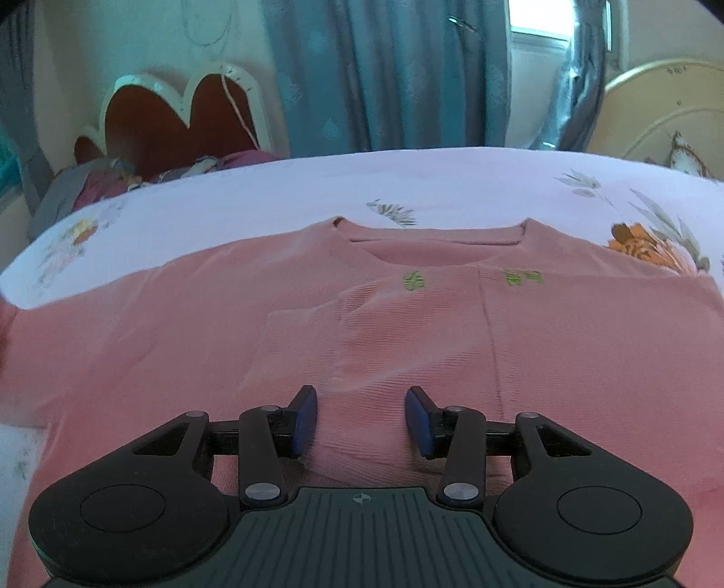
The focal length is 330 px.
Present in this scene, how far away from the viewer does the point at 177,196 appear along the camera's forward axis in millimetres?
450

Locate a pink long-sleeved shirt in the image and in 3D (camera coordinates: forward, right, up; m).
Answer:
[181, 326], at (0.227, -0.130, -0.011)

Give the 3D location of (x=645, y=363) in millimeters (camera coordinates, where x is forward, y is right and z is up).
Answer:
(150, 176, -32)

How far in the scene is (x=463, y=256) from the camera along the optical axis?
241mm

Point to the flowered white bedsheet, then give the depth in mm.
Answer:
[453,181], 337 mm

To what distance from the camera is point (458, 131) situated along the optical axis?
3.413 feet

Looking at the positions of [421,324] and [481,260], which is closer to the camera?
[421,324]

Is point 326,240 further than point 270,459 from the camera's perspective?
Yes

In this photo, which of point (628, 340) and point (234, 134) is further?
point (234, 134)

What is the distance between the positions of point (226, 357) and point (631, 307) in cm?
27.7

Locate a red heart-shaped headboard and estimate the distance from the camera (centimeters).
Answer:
(181, 118), 120.1 centimeters

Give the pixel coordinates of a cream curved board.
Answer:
(656, 104)

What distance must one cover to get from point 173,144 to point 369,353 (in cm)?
163.2

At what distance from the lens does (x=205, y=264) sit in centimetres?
28.3

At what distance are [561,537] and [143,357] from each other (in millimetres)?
257

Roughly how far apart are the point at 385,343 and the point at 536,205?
22.7 cm

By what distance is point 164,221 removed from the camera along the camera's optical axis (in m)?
0.392

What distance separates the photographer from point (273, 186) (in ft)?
1.306

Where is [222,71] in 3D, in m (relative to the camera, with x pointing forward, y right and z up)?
(1.048, -0.547, 0.980)

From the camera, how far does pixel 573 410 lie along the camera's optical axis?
13.8 centimetres

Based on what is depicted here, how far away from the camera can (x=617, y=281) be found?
0.658 feet
